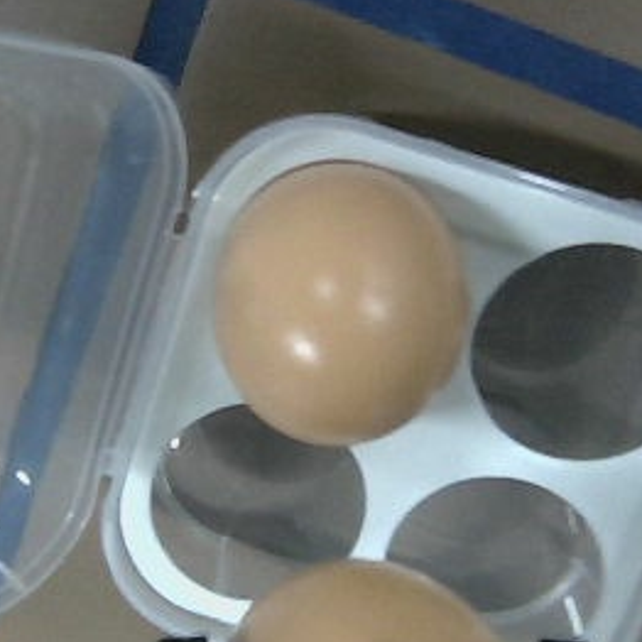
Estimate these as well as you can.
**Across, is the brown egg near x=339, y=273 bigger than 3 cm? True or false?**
true

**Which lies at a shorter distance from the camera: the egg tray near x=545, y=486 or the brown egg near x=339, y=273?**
the brown egg

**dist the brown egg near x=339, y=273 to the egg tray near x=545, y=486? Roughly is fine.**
6 cm

